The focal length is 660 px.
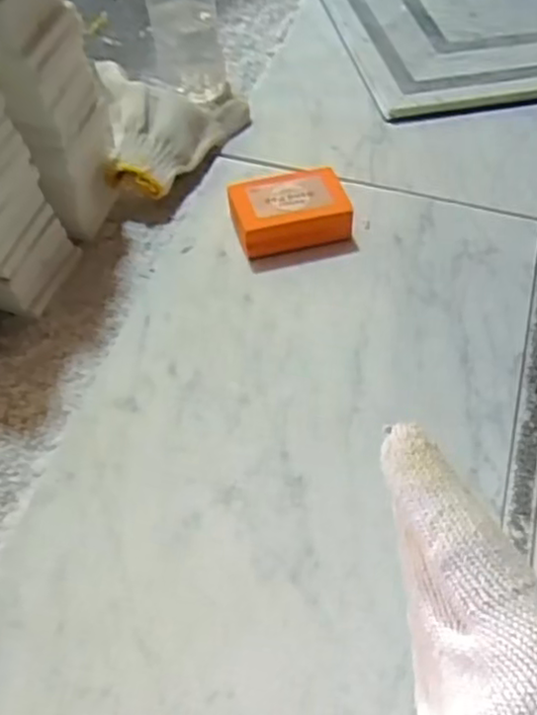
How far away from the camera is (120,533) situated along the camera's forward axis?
1.389 ft

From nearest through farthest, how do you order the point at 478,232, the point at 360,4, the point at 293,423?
the point at 293,423, the point at 478,232, the point at 360,4

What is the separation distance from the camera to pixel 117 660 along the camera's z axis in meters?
0.370

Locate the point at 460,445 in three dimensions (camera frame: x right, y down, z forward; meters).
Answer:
(0.137, 0.065, 0.452)

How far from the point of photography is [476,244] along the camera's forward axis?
583 mm

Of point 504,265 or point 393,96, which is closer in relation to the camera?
point 504,265

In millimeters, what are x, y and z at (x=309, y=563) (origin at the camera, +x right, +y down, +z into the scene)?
(26, 132, 403)

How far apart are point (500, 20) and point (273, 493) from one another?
0.632m

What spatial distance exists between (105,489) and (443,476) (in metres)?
0.310

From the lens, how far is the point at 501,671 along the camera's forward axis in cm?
15.0

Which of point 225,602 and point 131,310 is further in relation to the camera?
point 131,310

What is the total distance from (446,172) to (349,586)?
422 millimetres

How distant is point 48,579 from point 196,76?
0.556 m

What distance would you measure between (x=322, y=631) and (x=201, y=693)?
0.255ft

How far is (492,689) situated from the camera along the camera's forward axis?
0.150m

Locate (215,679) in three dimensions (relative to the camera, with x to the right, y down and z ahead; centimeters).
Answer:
(-3.1, 18.6, 35.9)

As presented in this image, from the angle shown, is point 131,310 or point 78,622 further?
point 131,310

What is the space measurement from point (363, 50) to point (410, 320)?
0.369 meters

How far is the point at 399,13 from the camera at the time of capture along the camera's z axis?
809 millimetres

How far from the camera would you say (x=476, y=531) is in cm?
17.1

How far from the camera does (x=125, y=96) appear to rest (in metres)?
0.665

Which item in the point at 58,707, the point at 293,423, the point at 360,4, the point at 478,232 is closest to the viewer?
the point at 58,707

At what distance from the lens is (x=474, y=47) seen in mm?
756
